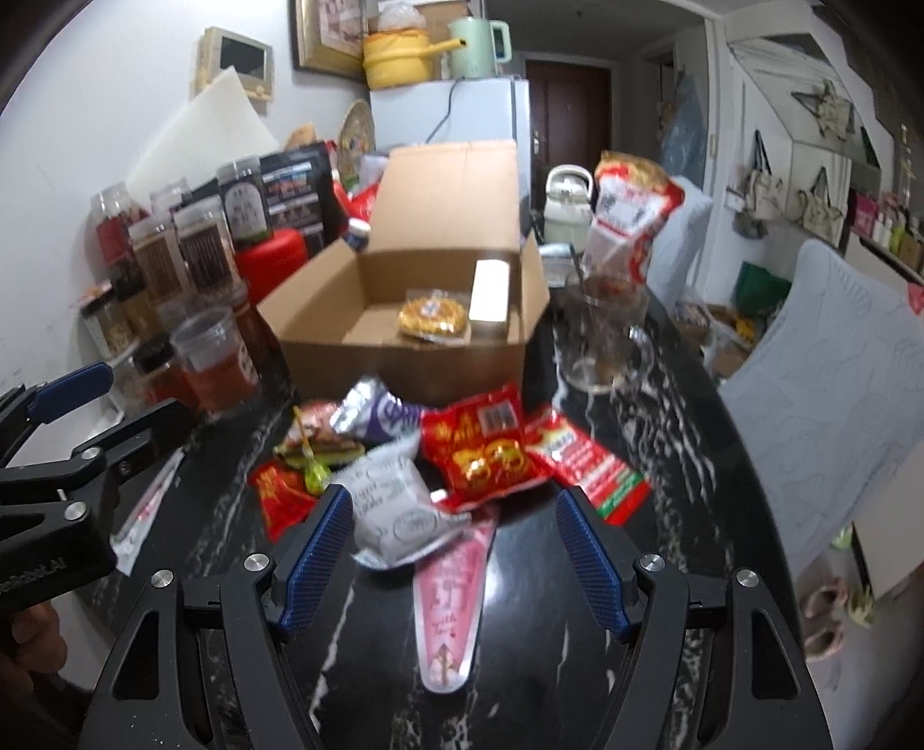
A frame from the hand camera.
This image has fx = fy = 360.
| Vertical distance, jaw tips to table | 0.130 m. |
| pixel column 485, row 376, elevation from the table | 0.052 m. |
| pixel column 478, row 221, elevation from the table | 0.116 m. |
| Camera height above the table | 0.243 m. |
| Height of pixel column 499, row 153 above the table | 0.213 m. |
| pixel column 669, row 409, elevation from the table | 0.000 m. |
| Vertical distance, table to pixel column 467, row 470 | 0.034 m. |
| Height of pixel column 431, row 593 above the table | 0.022 m. |
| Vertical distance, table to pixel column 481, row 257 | 0.074 m. |
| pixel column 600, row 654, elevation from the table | 0.000 m. |
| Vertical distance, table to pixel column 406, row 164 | 0.201 m. |
